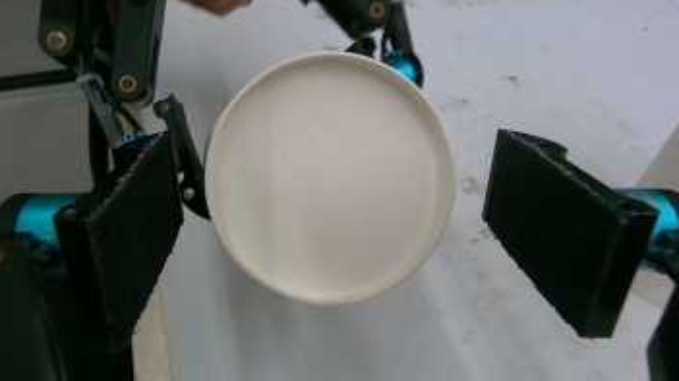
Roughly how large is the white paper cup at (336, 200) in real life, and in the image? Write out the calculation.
Physical size ~ 5.9 cm
Endpoints: (290, 61), (369, 297)
Apparent size = sqrt((369 - 290)**2 + (297 - 61)**2) = 249 px
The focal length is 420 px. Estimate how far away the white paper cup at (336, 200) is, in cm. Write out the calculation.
Depth = focal length * physical size / apparent size = 420 * 5.9 / 249 = 10.0 cm
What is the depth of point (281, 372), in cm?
17.0
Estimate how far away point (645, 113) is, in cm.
27.9
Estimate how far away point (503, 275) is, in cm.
19.9
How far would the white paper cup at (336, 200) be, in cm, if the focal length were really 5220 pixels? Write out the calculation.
Depth = focal length * physical size / apparent size = 5220 * 5.9 / 249 = 123.7 cm
